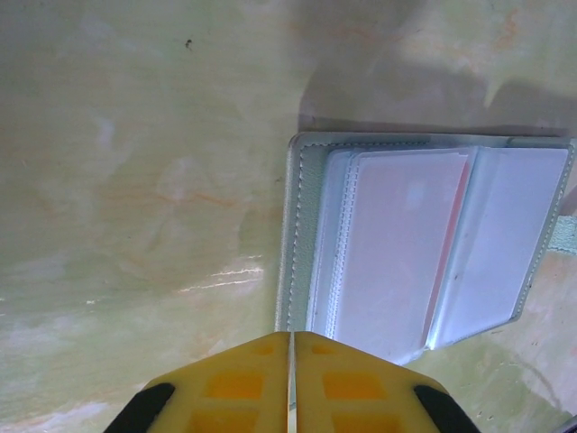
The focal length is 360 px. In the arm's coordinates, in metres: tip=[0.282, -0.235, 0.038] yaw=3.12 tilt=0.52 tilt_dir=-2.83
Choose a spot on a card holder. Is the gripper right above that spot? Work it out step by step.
Card holder: pixel (302, 234)
Going straight down, the gripper lands at: (255, 283)
Gap right in the picture ≈ 0.013 m
Gap up in the picture ≈ 0.017 m
Picture right, in the arm's axes = (cos(yaw), sin(yaw)) = (cos(3.12), sin(3.12)) = (-1.000, 0.022)
Picture up, in the arm's axes = (-sin(yaw), cos(yaw)) = (-0.022, -1.000)
Move = gap right · picture right + gap up · picture up = 0.013 · (-1.000, 0.022) + 0.017 · (-0.022, -1.000) = (-0.013, -0.017) m
New position = tip + move = (0.282, -0.235) + (-0.013, -0.017) = (0.269, -0.252) m
Distance to move = √((-0.013)² + (-0.017)²) = 0.021 m
Lined up (within 0.02 m)? 0.021 ≥ 0.02, so no
